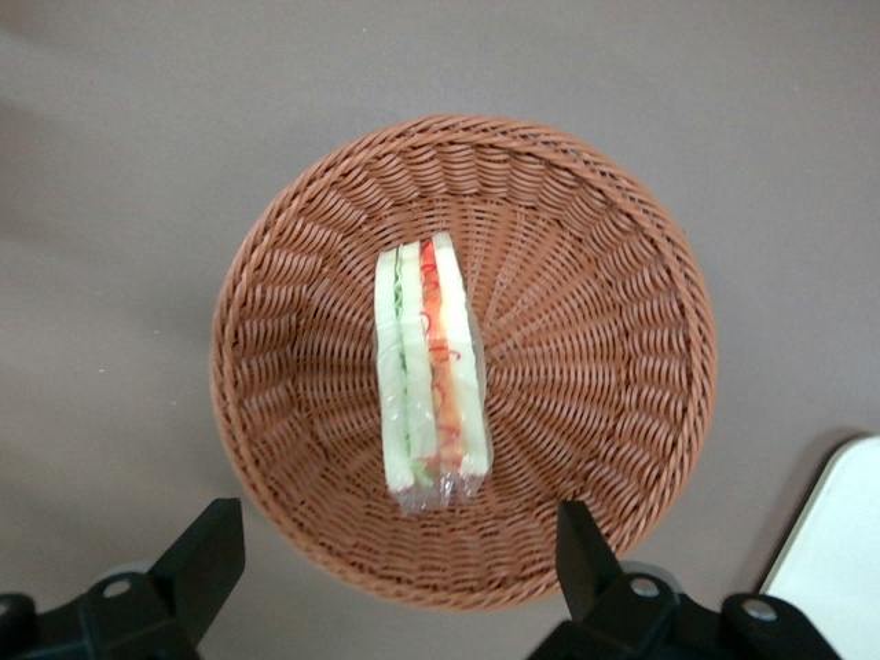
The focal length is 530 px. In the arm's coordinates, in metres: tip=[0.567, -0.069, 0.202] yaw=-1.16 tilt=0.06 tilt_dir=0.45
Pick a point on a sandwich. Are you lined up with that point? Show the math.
Sandwich: at (429, 373)
Going straight down, the gripper lands at: (416, 432)
Offset right in the image ≈ 0.006 m
Offset up in the image ≈ 0.024 m
Image right, in the arm's axes = (cos(yaw), sin(yaw)) = (cos(-1.16), sin(-1.16)) = (0.399, -0.917)
Image up, in the arm's axes = (-sin(yaw), cos(yaw)) = (0.917, 0.399)
Move = offset right × image right + offset up × image up = 0.006 × (0.399, -0.917) + 0.024 × (0.917, 0.399) = (0.024, 0.004) m
Target = tip + move = (0.567, -0.069) + (0.024, 0.004) = (0.591, -0.065) m
Distance to move = √(0.024² + 0.004²) = 0.024 m
Lined up (within 0.02 m)? 0.024 ≥ 0.02, so no
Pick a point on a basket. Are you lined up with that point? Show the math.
Basket: at (605, 248)
Going straight down, the gripper lands at: (416, 432)
Offset right in the image ≈ 0.113 m
Offset up in the image ≈ 0.087 m
Image right, in the arm's axes = (cos(yaw), sin(yaw)) = (cos(-1.16), sin(-1.16)) = (0.399, -0.917)
Image up, in the arm's axes = (-sin(yaw), cos(yaw)) = (0.917, 0.399)
Move = offset right × image right + offset up × image up = 0.113 × (0.399, -0.917) + 0.087 × (0.917, 0.399) = (0.125, -0.069) m
Target = tip + move = (0.567, -0.069) + (0.125, -0.069) = (0.692, -0.138) m
Distance to move = √(0.125² + (-0.069)²) = 0.143 m
Lined up (within 0.02 m)? 0.143 ≥ 0.02, so no
